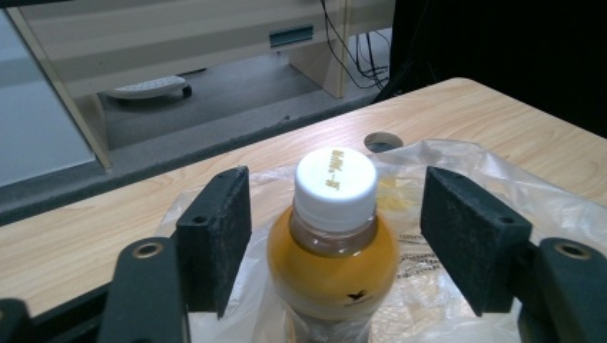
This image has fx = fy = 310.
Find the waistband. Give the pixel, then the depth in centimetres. not in this picture
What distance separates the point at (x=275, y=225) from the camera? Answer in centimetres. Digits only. 13.8
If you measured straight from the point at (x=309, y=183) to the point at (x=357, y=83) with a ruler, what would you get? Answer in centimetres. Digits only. 171.3
